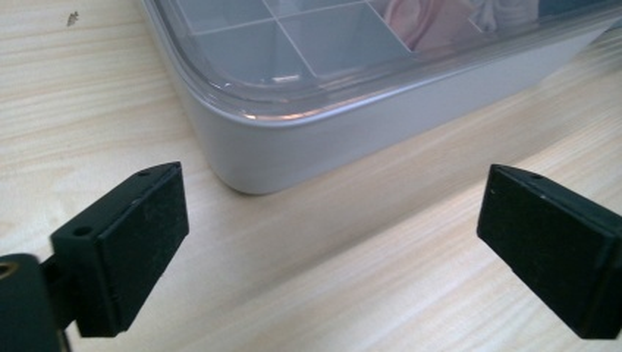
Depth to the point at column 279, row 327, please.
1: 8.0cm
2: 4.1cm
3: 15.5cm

3: 15.5cm

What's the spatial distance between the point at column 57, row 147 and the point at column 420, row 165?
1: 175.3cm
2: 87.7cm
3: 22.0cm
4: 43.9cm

3: 22.0cm

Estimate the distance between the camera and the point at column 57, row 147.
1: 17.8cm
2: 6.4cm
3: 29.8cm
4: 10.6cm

1: 17.8cm

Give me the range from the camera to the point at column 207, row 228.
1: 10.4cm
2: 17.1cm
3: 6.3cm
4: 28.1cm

2: 17.1cm

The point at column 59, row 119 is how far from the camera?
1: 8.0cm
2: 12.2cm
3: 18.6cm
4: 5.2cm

3: 18.6cm

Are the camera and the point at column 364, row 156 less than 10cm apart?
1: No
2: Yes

1: No

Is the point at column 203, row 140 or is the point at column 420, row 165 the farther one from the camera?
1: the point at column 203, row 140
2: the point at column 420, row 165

2: the point at column 420, row 165

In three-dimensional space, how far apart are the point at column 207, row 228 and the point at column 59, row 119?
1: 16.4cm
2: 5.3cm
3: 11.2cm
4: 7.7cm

3: 11.2cm

